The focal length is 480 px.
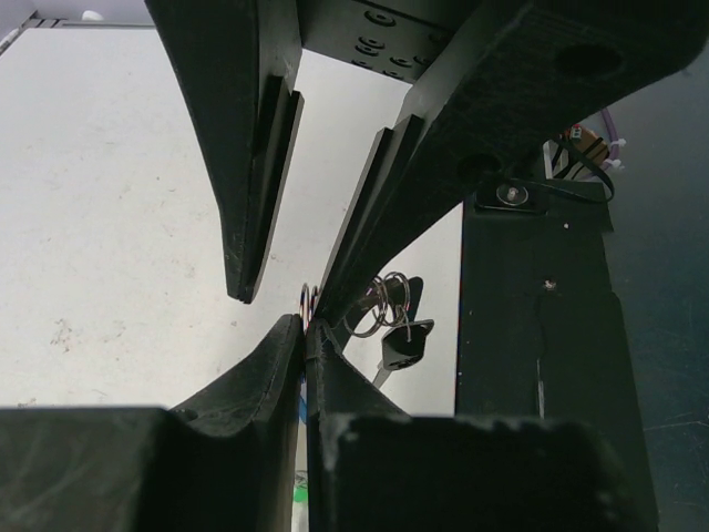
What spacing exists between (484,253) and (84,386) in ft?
1.23

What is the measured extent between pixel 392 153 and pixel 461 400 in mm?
309

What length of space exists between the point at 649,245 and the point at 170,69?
627mm

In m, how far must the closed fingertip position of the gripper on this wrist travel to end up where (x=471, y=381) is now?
0.27

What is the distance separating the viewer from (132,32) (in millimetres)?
728

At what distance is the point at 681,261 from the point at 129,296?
0.51 metres

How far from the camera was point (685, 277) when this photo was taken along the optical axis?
0.44 metres

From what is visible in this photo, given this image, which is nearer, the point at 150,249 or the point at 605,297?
the point at 605,297

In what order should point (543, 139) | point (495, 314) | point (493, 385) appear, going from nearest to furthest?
point (543, 139) → point (493, 385) → point (495, 314)

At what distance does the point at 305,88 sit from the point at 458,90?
0.58 meters

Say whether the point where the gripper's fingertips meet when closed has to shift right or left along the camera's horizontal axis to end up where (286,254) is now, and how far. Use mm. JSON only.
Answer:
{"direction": "left", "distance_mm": 52}

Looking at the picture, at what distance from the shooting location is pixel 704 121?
0.56 meters

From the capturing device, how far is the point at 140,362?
1.320 feet

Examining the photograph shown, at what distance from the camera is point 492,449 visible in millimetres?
32

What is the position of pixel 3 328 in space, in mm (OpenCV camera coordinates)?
(-331, 59, 426)

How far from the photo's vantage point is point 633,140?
1.771 feet

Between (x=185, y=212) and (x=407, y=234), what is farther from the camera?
(x=185, y=212)

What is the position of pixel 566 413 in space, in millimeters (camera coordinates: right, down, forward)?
(158, 111, 367)

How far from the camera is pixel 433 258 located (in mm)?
458

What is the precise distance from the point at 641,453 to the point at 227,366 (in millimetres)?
318

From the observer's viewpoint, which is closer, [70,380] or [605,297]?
[70,380]

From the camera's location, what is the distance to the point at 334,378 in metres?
0.09

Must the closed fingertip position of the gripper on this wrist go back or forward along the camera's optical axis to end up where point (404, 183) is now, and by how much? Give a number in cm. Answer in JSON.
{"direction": "back", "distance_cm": 4.8}

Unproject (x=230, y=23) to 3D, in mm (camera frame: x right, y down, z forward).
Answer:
(-20, -39, 76)

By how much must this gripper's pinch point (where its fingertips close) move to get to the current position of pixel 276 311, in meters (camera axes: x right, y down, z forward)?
(-0.056, 0.023, 0.281)

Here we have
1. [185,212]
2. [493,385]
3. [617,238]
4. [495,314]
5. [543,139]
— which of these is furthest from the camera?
[185,212]

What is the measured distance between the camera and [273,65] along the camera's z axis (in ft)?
0.30
